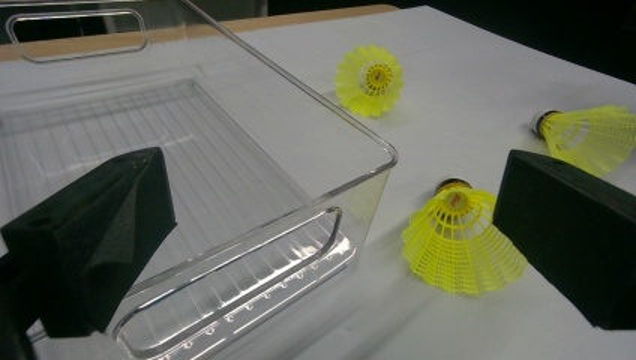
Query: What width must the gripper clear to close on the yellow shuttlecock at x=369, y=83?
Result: Approx. 0.060 m.
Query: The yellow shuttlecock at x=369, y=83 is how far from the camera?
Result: Approx. 0.311 m.
